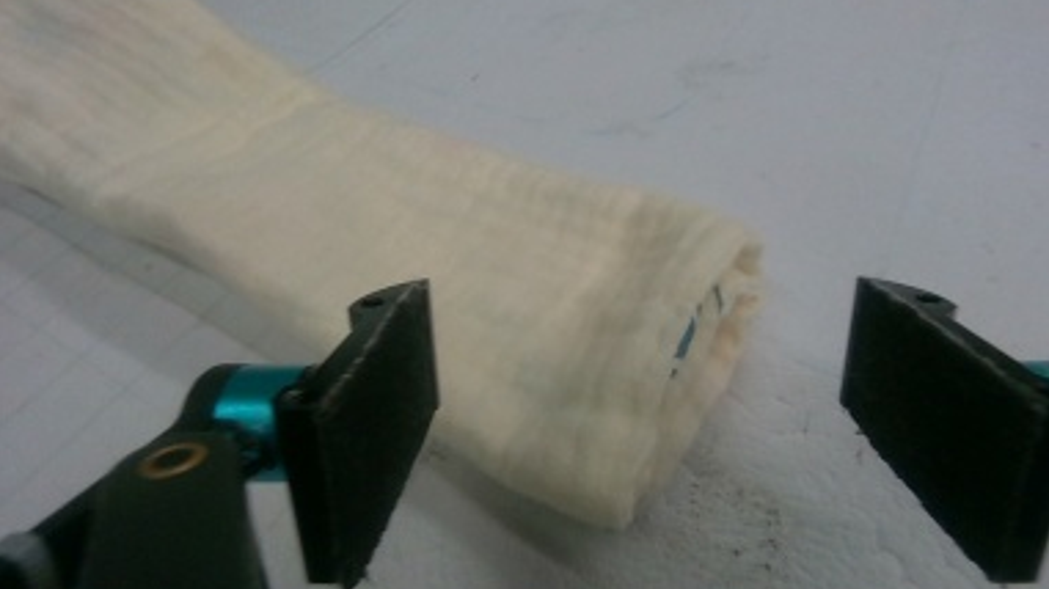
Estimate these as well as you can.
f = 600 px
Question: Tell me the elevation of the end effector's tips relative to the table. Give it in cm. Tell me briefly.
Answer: The tool tip's height over the table is 3.1 centimeters.

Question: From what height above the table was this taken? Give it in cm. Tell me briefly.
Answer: The lens's height over the table is 12.6 centimeters.

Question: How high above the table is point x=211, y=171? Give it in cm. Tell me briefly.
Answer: Point x=211, y=171 is 2.0 centimeters above the table.

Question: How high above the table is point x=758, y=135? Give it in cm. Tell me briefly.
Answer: Measured up from the table, point x=758, y=135 is at 0.0 centimeters.

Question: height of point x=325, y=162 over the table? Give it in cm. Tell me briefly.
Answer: Relative to the table, the height of point x=325, y=162 is 1.9 centimeters.

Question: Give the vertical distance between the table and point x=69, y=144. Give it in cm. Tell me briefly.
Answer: Point x=69, y=144 is 2.1 centimeters above the table.

